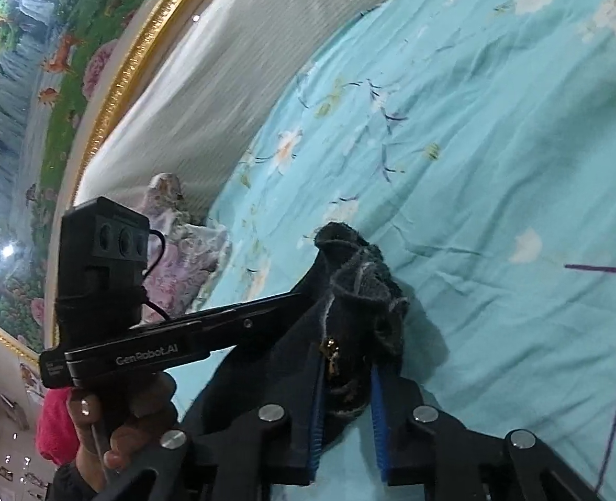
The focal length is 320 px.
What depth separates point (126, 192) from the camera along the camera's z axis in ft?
2.122

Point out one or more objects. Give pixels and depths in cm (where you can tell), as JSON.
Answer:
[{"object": "floral pillow", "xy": [176, 238], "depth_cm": 60.8}, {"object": "gold-framed painting", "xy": [35, 81]}, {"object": "white padded headboard", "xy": [223, 60], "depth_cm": 55.6}, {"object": "bedspread", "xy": [532, 159], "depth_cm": 9.4}, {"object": "pants", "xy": [354, 290], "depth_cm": 11.9}]

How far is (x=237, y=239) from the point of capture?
21.96 inches

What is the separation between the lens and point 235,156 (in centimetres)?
63.2

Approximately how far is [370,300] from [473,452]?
0.065 m

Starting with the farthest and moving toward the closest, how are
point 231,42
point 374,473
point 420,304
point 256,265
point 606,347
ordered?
point 231,42
point 256,265
point 420,304
point 374,473
point 606,347

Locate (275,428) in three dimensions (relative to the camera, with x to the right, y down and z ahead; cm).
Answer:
(-0.9, 4.5, 7.2)

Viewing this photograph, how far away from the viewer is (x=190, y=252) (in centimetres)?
60.5

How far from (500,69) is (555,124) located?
9.6 cm

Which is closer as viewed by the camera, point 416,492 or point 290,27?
point 416,492

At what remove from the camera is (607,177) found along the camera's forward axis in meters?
0.067

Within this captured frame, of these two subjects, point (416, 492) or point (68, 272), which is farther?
point (68, 272)

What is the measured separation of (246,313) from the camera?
0.525ft

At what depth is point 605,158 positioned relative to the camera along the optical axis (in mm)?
69

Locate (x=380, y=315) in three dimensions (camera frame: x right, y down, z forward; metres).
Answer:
(0.026, 0.023, 0.112)

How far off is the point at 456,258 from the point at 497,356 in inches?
1.76

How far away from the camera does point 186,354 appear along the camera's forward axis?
0.449 feet

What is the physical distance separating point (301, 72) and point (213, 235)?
13.88 inches
